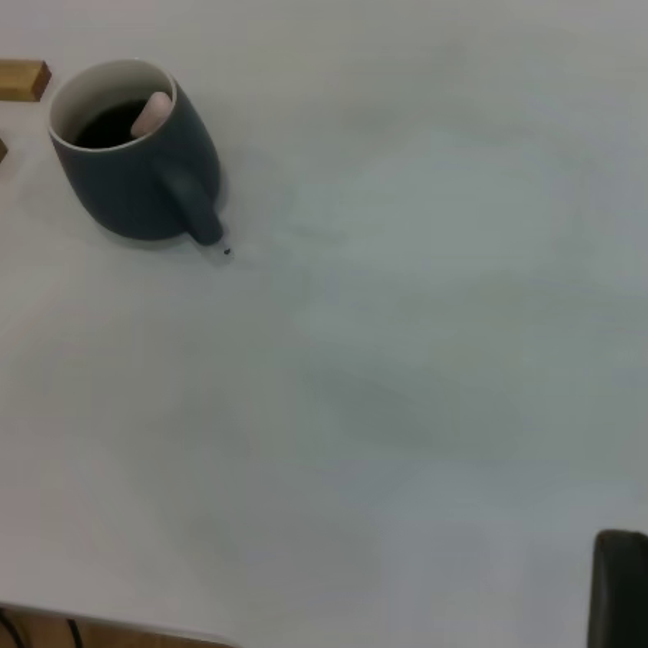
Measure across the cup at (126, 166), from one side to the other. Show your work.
Actual span ≈ 9.3 cm
Opposite edges: (74, 190), (207, 131)
Span in pixels = √((207 - 74)² + (190 - 131)²) = 145 px
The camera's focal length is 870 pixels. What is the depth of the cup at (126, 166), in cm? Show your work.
Distance from the camera = focal length × actual span / span in pixels = 870 × 9.3 / 145 = 55.8 cm
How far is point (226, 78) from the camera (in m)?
0.68
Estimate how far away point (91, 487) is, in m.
0.52
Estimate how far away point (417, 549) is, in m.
0.49
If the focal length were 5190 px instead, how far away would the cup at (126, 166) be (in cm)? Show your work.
Distance from the camera = focal length × actual span / span in pixels = 5190 × 9.3 / 145 = 332.9 cm
